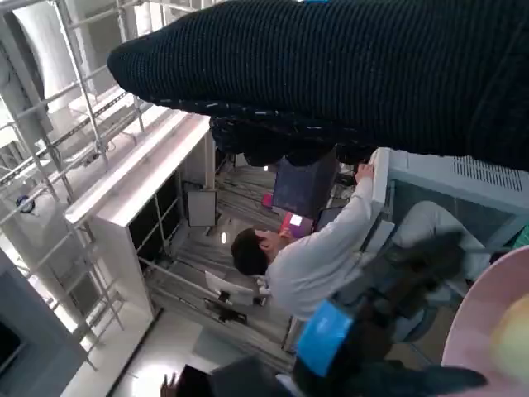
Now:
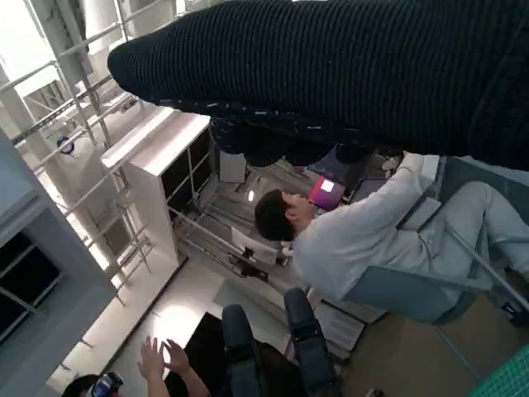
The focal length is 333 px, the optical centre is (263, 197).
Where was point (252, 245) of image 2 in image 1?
[228, 287]
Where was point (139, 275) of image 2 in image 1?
[111, 334]
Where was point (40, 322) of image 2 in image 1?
out of view
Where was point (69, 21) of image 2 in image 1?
[26, 83]
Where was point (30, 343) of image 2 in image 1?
out of view
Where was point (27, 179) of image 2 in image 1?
out of view
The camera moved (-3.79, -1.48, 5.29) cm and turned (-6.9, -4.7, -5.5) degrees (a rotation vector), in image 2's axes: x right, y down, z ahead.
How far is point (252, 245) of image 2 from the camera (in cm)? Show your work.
Same point in image 1: (228, 287)
Lens distortion: small
Corrected for the turn = (228, 287) rotated by (6.9, 4.7, 5.5) degrees = (250, 242)
Parallax in y = 242 - 245 = -3 px, too small to triangulate
Estimated depth ≈ 350.9 cm
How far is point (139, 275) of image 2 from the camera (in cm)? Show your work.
Same point in image 1: (111, 334)
Lens distortion: small
Corrected for the turn = (111, 334) rotated by (6.9, 4.7, 5.5) degrees = (138, 273)
Parallax in y = 273 - 275 = -2 px, too small to triangulate
Estimated depth ≈ 443.0 cm
